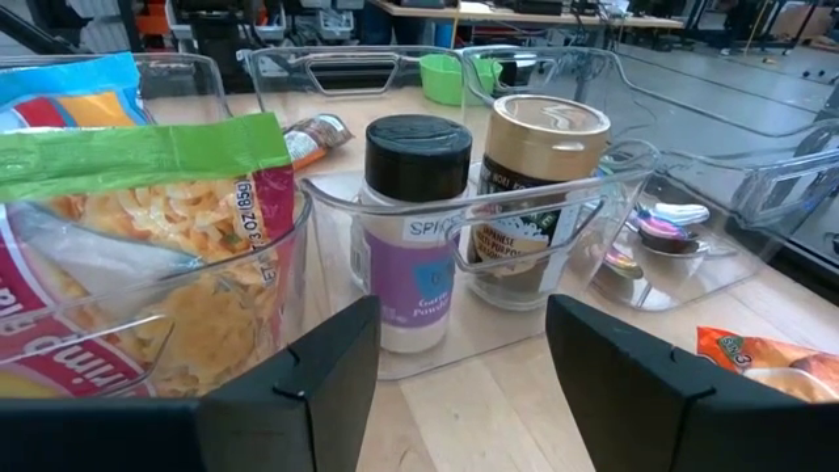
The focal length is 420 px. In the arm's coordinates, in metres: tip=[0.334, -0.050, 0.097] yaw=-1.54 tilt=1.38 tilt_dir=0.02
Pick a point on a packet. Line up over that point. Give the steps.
Packet: at (791, 367)
Spot straight below the gripper: below the image
Gap right in the image ≈ 0.148 m
Gap up in the image ≈ 0.038 m
Image right, in the arm's axes = (cos(yaw), sin(yaw)) = (cos(-1.54), sin(-1.54)) = (0.031, -1.000)
Image up, in the arm's axes = (-sin(yaw), cos(yaw)) = (1.000, 0.031)
Move = gap right × image right + gap up × image up = 0.148 × (0.031, -1.000) + 0.038 × (1.000, 0.031) = (0.043, -0.147) m
Goal = tip + move = (0.334, -0.050) + (0.043, -0.147) = (0.377, -0.197) m
Distance to move = √(0.043² + (-0.147)²) = 0.153 m
Already lined up (within 0.02 m)? 0.153 ≥ 0.02, so no
